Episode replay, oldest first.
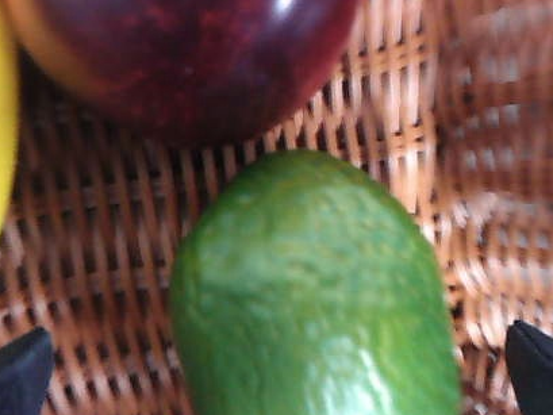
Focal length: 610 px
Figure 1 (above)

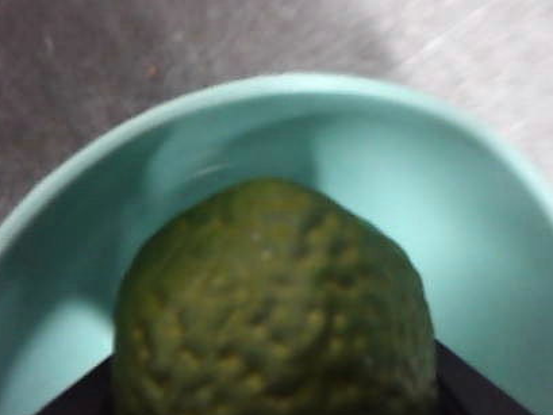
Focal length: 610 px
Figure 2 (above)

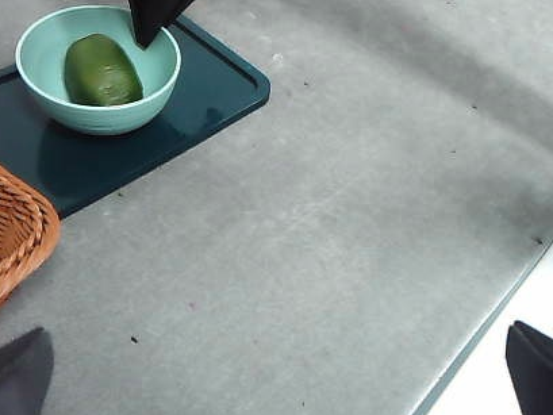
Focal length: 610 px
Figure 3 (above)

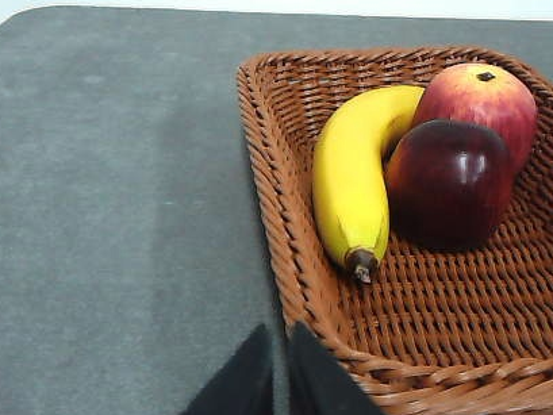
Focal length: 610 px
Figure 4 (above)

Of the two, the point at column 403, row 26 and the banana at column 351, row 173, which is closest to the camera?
the banana at column 351, row 173
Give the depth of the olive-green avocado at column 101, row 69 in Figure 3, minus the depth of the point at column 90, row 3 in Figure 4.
-24.9 cm
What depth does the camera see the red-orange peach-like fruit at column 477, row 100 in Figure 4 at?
34.2 cm
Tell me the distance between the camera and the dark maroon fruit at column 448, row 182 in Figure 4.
30.5 cm
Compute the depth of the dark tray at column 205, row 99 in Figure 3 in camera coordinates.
54.4 cm
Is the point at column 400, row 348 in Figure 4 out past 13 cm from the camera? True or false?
true
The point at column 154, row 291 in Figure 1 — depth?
16.3 cm
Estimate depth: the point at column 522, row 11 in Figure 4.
74.8 cm
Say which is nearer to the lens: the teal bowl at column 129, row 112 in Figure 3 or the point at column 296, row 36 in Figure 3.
the teal bowl at column 129, row 112 in Figure 3
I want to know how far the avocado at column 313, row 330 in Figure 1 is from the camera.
10.1 cm
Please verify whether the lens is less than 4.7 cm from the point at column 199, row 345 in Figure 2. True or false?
false
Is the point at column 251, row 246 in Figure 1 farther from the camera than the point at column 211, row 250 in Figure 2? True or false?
true
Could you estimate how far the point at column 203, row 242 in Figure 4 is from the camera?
35.4 cm
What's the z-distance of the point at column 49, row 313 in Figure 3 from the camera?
39.5 cm
